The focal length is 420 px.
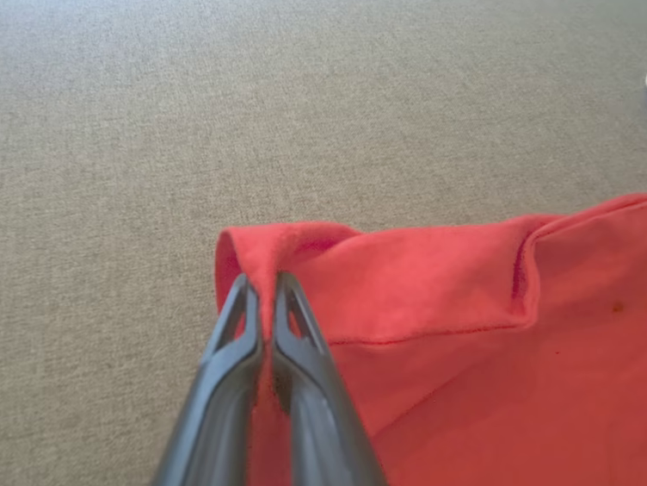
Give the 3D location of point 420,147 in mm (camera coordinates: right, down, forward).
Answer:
(43, -43, 193)

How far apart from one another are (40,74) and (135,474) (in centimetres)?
19.0

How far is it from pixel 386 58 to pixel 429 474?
194 millimetres

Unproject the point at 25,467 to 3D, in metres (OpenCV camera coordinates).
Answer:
(-0.082, 0.063, 0.108)

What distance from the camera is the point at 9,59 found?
19.1 cm

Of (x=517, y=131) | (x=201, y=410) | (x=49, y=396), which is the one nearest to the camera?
(x=201, y=410)

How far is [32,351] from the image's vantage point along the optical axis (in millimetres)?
122

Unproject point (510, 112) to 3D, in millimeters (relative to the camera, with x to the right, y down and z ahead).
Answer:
(91, -65, 216)

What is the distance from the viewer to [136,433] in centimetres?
11.7

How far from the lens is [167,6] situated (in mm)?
239

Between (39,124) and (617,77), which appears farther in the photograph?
(617,77)

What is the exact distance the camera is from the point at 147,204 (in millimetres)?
155

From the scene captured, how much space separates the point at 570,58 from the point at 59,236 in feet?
0.937

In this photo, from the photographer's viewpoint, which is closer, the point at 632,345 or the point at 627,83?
the point at 632,345

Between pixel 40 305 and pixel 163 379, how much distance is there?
0.164 ft

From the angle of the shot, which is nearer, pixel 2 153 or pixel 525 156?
pixel 2 153

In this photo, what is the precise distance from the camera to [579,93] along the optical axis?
0.235 m

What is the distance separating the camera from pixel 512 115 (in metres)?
0.215

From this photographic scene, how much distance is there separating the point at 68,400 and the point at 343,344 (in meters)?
0.083

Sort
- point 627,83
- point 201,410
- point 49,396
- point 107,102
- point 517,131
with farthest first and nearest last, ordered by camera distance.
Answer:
point 627,83 > point 517,131 > point 107,102 > point 49,396 > point 201,410

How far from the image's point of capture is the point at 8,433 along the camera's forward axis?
11.0cm

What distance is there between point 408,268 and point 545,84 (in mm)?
172

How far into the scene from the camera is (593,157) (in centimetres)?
20.8
